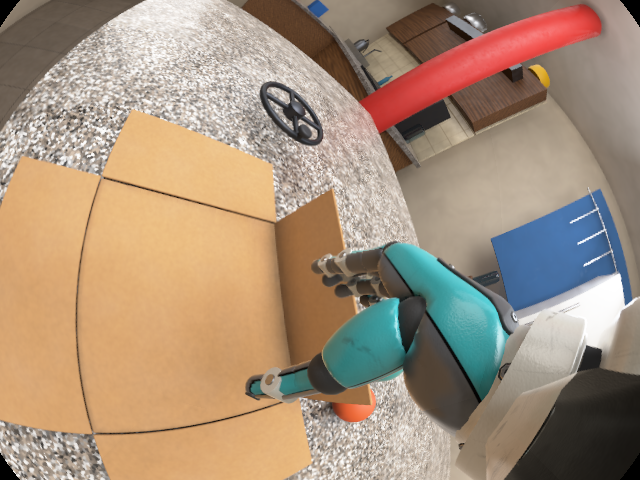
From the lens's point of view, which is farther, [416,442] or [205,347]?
[416,442]

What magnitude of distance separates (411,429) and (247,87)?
2.743 ft

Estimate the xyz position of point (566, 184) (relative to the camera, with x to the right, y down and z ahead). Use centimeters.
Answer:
(252.0, -56.7, 134.6)

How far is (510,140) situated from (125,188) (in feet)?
9.990

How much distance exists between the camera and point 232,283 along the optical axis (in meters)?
0.225

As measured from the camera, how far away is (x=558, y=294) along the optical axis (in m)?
1.086

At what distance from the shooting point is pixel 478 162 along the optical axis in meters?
2.078

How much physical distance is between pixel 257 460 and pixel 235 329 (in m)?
0.146

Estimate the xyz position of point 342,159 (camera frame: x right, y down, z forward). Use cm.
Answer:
(5.8, -20.8, 57.3)

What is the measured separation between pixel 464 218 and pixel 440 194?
15.84 inches

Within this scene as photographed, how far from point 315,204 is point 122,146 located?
0.735 feet

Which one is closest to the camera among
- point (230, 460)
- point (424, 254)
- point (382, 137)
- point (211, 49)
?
point (424, 254)

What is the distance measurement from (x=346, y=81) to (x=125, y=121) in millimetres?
2598

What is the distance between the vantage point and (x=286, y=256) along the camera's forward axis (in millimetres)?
272

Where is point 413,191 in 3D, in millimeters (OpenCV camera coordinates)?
(1127, -584, 2597)

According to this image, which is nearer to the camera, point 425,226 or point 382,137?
point 382,137

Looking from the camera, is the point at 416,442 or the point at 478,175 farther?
the point at 478,175

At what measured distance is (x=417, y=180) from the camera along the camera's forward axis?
8.460 ft

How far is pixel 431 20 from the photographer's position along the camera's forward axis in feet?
6.395

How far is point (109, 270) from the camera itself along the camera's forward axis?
0.436 feet

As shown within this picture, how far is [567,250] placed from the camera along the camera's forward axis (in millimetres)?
1080

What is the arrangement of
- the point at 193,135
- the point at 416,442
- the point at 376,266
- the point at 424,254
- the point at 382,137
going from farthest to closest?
the point at 382,137
the point at 416,442
the point at 193,135
the point at 376,266
the point at 424,254

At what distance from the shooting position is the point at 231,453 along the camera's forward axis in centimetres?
14.0
